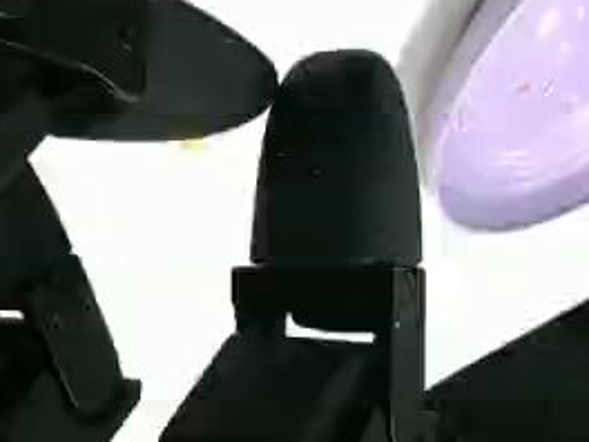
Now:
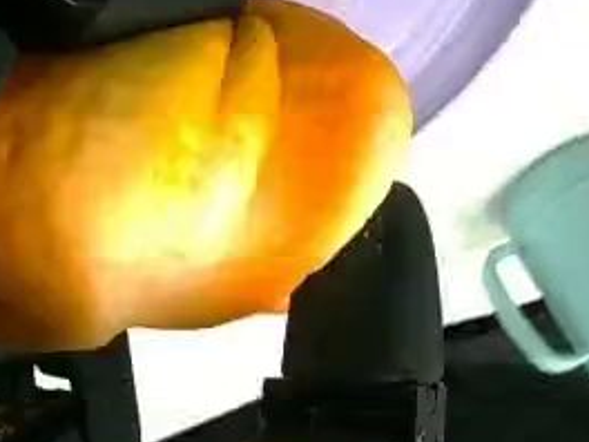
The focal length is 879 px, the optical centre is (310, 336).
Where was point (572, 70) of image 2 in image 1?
out of view
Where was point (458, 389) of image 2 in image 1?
out of view
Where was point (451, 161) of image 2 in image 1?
out of view
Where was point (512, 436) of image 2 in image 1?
out of view
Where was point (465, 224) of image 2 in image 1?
out of view
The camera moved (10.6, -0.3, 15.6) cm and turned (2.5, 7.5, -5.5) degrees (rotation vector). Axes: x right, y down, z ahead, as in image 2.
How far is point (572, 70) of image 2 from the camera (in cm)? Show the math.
Same point in image 1: out of view, so can't triangulate
Depth by eye ≈ 34.5 cm
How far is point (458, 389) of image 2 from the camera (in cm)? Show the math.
Same point in image 1: out of view, so can't triangulate
Depth by eye ≈ 82.7 cm
